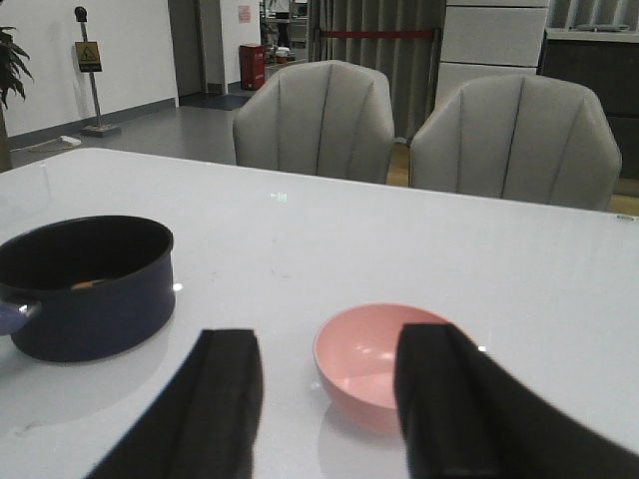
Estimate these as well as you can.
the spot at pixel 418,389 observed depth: 9.8 centimetres.
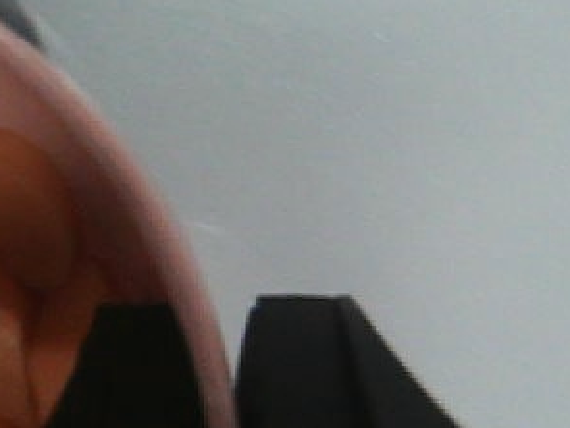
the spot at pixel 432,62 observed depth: 31.7 centimetres.
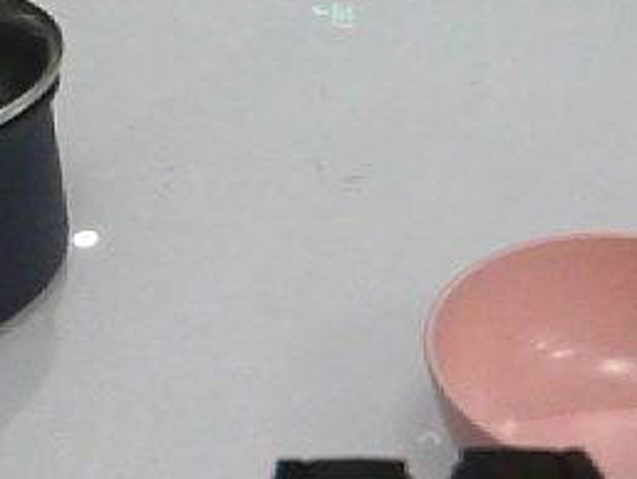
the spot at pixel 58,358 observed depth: 48.4 centimetres.
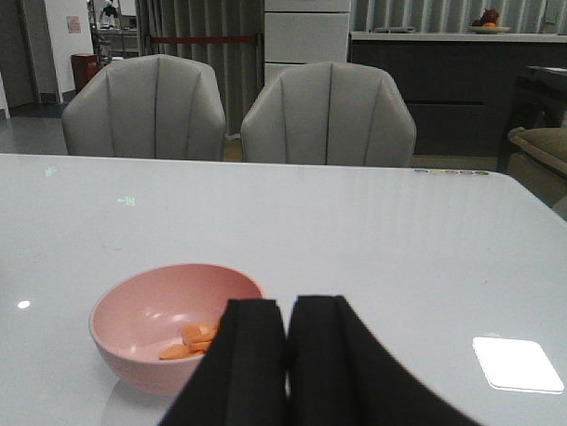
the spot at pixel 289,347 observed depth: 10.3 centimetres.
